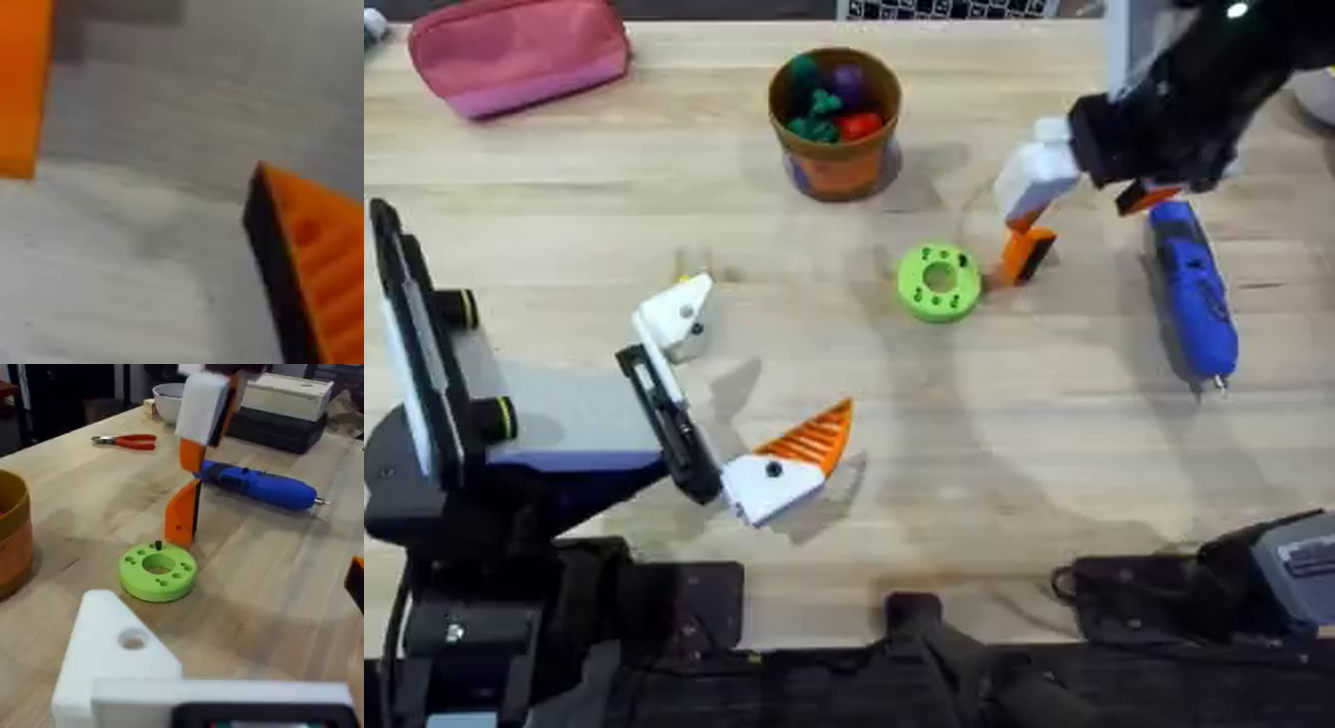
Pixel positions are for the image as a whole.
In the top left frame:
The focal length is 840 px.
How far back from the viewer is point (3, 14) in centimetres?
23.0

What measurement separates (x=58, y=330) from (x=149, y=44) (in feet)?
0.427

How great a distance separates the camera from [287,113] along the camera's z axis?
31.2 cm

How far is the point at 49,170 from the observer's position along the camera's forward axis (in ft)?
1.031

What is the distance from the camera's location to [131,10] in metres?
0.288

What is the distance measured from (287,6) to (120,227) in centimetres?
10.4

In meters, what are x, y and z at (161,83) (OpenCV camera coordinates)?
(-0.008, -0.035, 0.302)

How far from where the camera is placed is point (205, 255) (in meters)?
0.338

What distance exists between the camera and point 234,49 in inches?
11.76

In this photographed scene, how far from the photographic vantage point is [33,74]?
0.731 feet

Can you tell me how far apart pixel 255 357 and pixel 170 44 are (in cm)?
14.4

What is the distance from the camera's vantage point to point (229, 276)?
343 mm

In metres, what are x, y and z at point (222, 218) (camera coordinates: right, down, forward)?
(0.015, 0.014, 0.331)

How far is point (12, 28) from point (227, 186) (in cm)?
12.3
